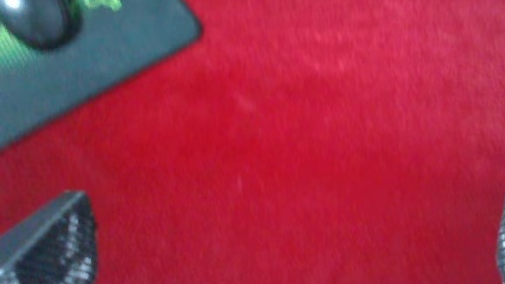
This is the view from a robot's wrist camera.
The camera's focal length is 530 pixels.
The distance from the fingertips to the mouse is 38.6 centimeters.
